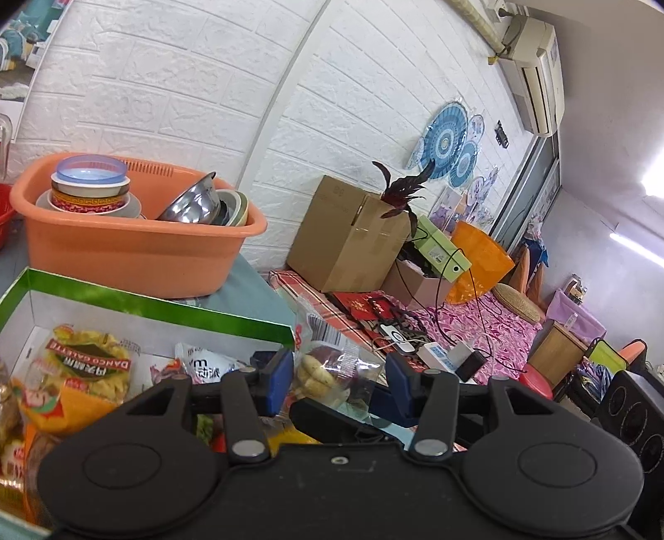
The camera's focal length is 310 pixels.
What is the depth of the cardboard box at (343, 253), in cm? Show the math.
Physical size: about 24.6 cm
Edges: (326, 292), (371, 192)
Size in the image = sqrt((371 - 326)^2 + (292 - 192)^2) = 110 px
Distance = focal length * physical size / size in the image = 310 * 24.6 / 110 = 69.3 cm
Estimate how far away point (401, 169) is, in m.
0.876
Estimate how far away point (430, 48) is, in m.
0.639
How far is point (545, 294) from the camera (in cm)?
275.2
